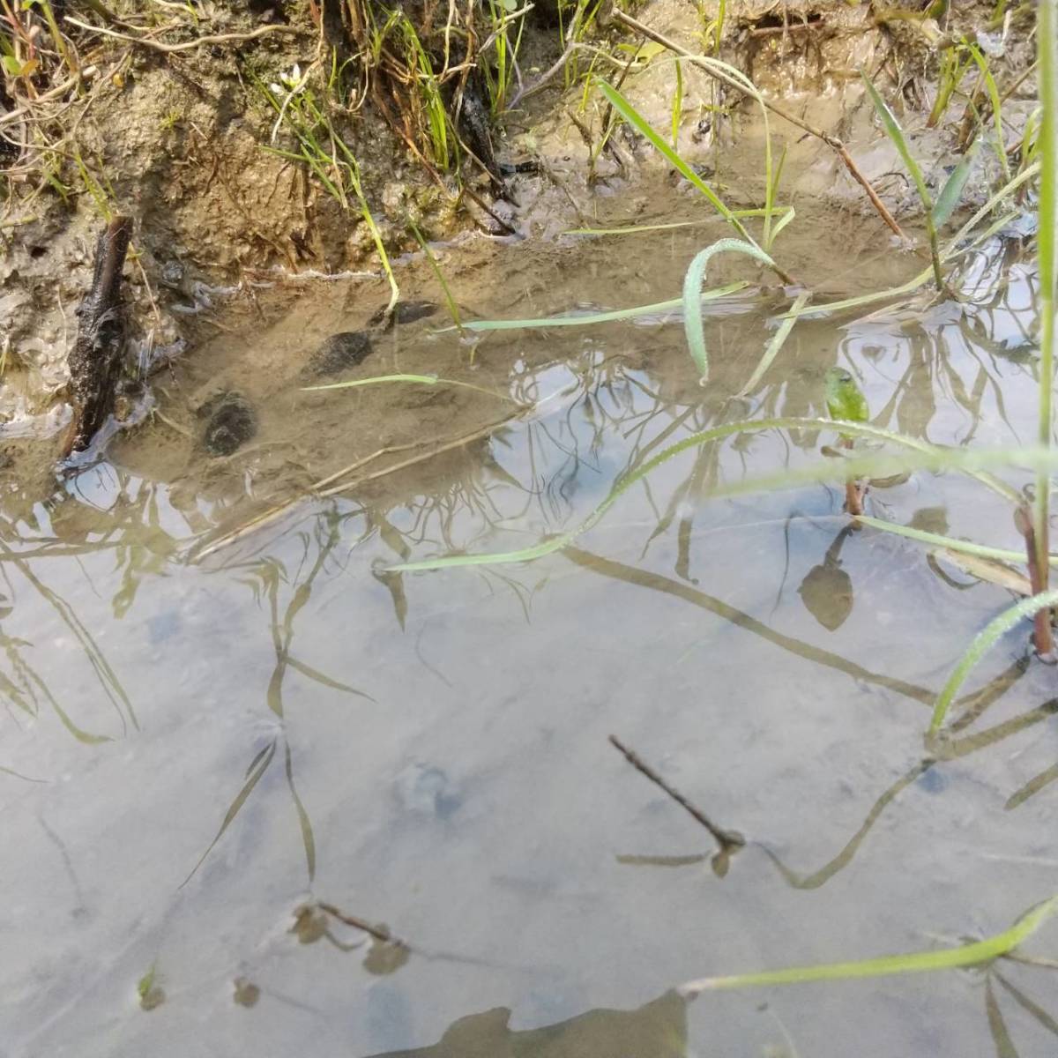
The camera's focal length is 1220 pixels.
Operator: What is the Euclidean distance between the blade of grass bent over water at (596,316) and the thin stick on water at (715,830)?
Robot: 22.8 cm
Operator: Which lies at a shorter distance from the camera: pixel (994,267) or the thin stick on water at (715,830)?
Robot: the thin stick on water at (715,830)
Operator: How much more distant than pixel (458,682) is the blade of grass bent over water at (596,316)?
Robot: 9.7 cm
Operator: How far back from the lens is pixel (244,113)?
Robot: 59.5 cm
Operator: Pixel (171,654) to pixel (244,113), how far?
Robot: 30.2 cm
Operator: Is pixel (171,654) nearer than 50 cm to the camera or not?
Robot: yes
Operator: How long would a straight line from pixel (458,682) to pixel (994,267) be?
Robot: 33.8 cm
